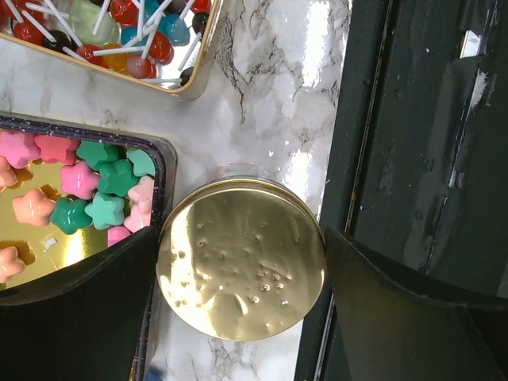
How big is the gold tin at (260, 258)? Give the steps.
Real span ≈ 7.8 cm
Edge pixels: (159, 258), (324, 258)
Span in pixels = 324 - 159 = 165 px
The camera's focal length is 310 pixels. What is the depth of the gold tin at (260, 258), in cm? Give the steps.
Depth = focal length · real span / span in pixels = 310 · 7.8 / 165 = 14.7 cm
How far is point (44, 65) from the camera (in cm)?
18.4
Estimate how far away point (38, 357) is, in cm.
6.6
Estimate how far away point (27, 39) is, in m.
0.165
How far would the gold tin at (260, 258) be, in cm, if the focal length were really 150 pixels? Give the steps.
Depth = focal length · real span / span in pixels = 150 · 7.8 / 165 = 7.1 cm
